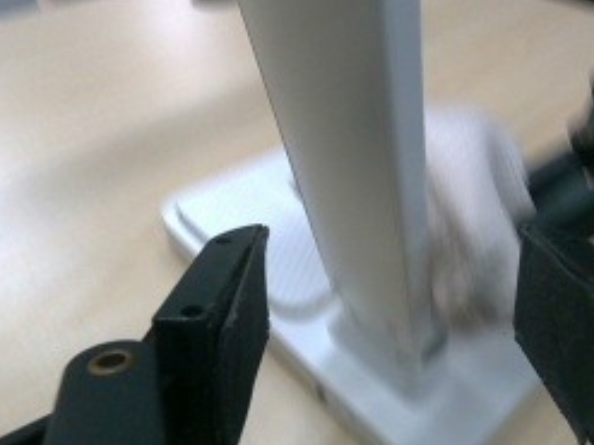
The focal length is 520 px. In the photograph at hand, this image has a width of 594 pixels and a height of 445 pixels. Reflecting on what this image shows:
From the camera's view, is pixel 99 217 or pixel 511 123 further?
pixel 511 123

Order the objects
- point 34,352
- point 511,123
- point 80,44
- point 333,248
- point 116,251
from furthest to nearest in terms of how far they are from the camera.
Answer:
point 80,44 > point 511,123 > point 116,251 > point 34,352 > point 333,248

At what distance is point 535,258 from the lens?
0.286ft

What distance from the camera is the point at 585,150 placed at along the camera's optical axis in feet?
0.554

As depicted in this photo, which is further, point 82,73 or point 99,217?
point 82,73

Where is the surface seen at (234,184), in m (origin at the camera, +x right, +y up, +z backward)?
(-0.029, 0.018, -0.255)

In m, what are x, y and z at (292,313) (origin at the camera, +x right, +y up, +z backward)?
(-0.001, -0.035, -0.199)

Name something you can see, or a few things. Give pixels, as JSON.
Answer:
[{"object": "stem", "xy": [347, 119]}]

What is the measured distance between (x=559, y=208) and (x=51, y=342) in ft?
0.657

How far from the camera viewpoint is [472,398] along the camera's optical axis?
17.2cm

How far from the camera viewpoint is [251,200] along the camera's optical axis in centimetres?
24.6

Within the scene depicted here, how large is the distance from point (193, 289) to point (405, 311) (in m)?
0.081

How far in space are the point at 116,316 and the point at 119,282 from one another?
1.9 cm

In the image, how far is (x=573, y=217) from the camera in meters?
0.160

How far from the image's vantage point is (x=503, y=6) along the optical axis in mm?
480

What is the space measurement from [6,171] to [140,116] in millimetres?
83

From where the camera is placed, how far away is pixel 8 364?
213 mm

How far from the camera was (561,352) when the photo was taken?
7.9 cm
